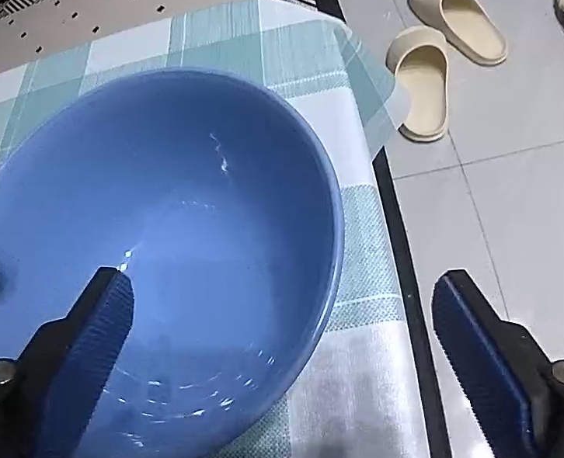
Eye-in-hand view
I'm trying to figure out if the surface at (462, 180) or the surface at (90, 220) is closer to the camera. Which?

The surface at (90, 220).

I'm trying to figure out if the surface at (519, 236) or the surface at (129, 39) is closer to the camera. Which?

The surface at (129, 39).

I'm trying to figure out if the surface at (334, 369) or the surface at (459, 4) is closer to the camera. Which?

The surface at (334, 369).

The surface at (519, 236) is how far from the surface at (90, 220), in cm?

~70.9 cm.

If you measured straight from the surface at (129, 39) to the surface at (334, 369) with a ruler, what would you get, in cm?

~32.4 cm.

